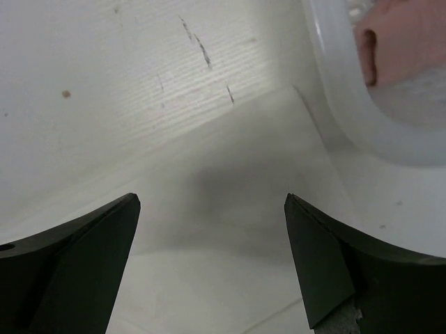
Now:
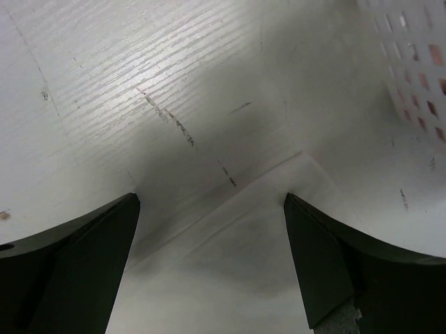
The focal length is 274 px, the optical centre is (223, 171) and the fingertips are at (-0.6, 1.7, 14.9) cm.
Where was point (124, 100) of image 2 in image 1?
[168, 23]
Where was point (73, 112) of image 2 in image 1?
[132, 26]
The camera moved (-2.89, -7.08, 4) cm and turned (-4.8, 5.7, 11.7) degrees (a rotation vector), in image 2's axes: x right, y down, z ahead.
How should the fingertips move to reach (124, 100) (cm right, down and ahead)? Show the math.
Match in image 1: (168, 23)
Lens distortion: small
Corrected for the turn = (168, 23) rotated by (4.8, -5.7, -11.7) degrees = (101, 5)
Disparity in y = 5 - 100 = -95 px
Pixels from centre = 5 - 171 = -166 px
Depth = (focal length × move down - pixels from centre × move ahead) / disparity = (274 × (-7.08) - (-166) × 4) / (-95) = (-1939.92 - (-664)) / (-95) = -1275.92 / (-95) = 13.4 cm
Right of the camera = (x - centre x) × depth / focal length = (124 - 223) × 13.4 / 274 = -4.8 cm
Down from the camera = (y - centre y) × depth / focal length = (100 - 171) × 13.4 / 274 = -3.5 cm
Offset = (right, down, depth) - fingertips = (-4.8, -3.5, 13.4) - (-0.6, 1.7, 14.9) = (-4.2, -5.2, -1.5) cm
Would closing now pinch that exact spot? no
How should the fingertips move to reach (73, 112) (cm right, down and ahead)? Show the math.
Match in image 1: (132, 26)
Lens distortion: small
Corrected for the turn = (132, 26) rotated by (4.8, -5.7, -11.7) degrees = (62, 15)
Disparity in y = 15 - 112 = -97 px
Pixels from centre = 15 - 171 = -156 px
Depth = (focal length × move down - pixels from centre × move ahead) / disparity = (274 × (-7.08) - (-156) × 4) / (-97) = (-1939.92 - (-624)) / (-97) = -1315.92 / (-97) = 13.6 cm
Right of the camera = (x - centre x) × depth / focal length = (73 - 223) × 13.6 / 274 = -7.4 cm
Down from the camera = (y - centre y) × depth / focal length = (112 - 171) × 13.6 / 274 = -2.9 cm
Offset = (right, down, depth) - fingertips = (-7.4, -2.9, 13.6) - (-0.6, 1.7, 14.9) = (-6.8, -4.6, -1.3) cm
Would closing now pinch that exact spot? no
